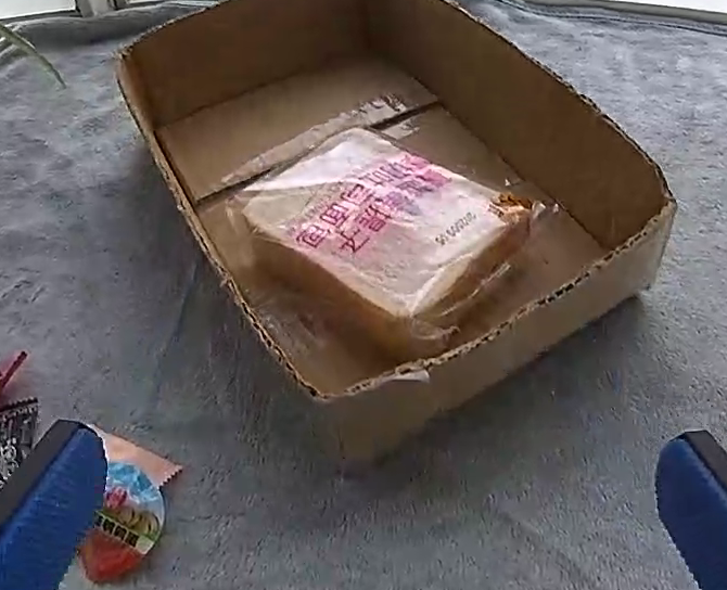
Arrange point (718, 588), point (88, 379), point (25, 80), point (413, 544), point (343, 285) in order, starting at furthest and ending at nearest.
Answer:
point (25, 80) > point (88, 379) > point (343, 285) > point (413, 544) > point (718, 588)

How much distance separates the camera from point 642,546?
221 millimetres

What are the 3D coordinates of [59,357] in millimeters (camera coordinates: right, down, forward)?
(-143, 31, 292)

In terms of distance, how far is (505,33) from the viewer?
41.8 centimetres

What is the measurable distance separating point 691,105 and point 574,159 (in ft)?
0.451

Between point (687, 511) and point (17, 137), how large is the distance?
1.445ft

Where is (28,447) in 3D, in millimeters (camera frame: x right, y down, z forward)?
(-145, 68, 260)

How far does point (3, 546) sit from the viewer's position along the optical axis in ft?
0.241

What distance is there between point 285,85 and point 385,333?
0.701ft

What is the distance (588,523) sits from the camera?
23.0 cm

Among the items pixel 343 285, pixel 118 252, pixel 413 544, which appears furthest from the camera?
pixel 118 252

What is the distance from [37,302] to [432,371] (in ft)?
0.711

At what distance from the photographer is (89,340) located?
11.71 inches

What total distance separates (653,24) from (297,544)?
16.20 inches

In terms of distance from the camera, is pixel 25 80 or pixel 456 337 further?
pixel 25 80

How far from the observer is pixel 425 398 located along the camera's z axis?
0.224m

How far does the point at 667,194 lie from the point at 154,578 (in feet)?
0.811

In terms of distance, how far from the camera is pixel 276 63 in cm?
39.3

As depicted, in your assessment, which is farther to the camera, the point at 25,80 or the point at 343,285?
the point at 25,80

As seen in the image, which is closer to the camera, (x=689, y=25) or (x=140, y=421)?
(x=140, y=421)

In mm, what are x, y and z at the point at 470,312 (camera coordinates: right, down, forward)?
(44, 8, 276)

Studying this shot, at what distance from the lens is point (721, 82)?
0.380 metres

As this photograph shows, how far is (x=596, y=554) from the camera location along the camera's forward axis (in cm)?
22.2
